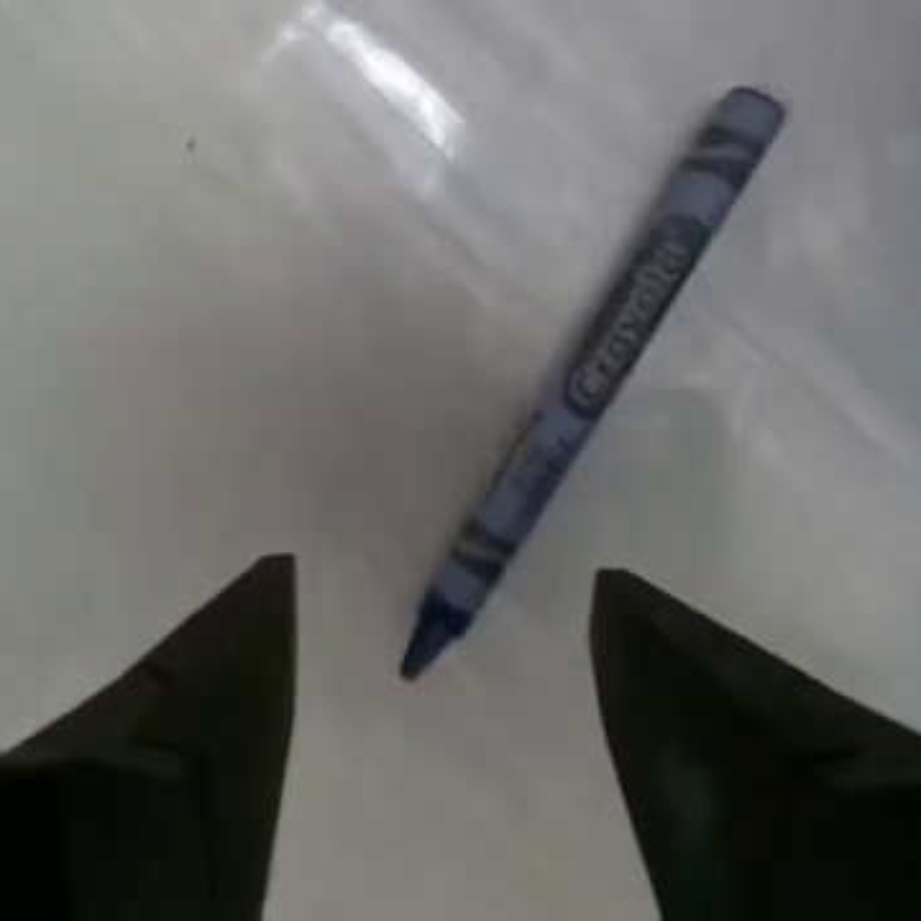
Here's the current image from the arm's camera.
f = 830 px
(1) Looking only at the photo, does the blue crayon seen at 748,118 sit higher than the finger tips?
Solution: yes
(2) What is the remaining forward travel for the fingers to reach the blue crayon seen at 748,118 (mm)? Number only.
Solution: 17
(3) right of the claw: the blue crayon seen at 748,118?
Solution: yes
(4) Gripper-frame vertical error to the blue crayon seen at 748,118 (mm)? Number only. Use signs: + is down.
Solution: -60
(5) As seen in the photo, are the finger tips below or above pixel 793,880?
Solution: above
